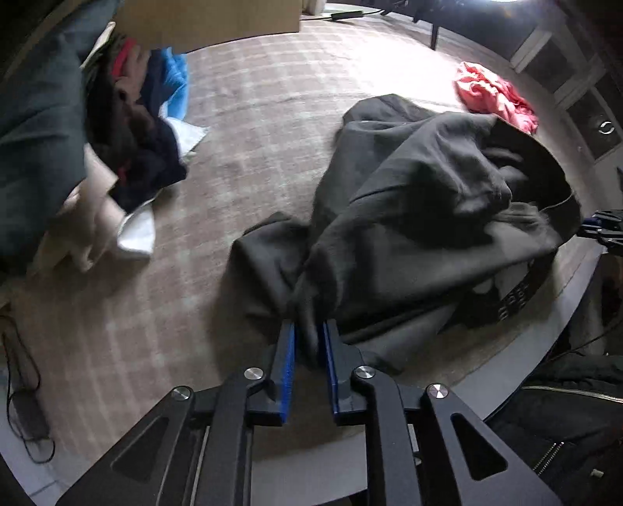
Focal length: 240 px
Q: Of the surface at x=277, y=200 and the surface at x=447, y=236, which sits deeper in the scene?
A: The surface at x=277, y=200
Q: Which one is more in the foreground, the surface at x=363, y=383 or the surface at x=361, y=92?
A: The surface at x=363, y=383
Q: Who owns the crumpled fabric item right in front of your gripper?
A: Can't tell from the photo.
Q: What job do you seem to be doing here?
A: Probably handling or folding laundry.
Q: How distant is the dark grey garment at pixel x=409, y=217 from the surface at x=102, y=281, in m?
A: 0.249 m
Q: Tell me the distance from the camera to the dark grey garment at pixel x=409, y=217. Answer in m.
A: 0.125 m
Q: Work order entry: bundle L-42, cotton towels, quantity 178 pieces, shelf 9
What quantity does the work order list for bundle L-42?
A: The work order lists 178 pieces for bundle L-42.
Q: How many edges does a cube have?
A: Twelve edges.
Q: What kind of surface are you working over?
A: It is a table covered with a beige checked cloth.
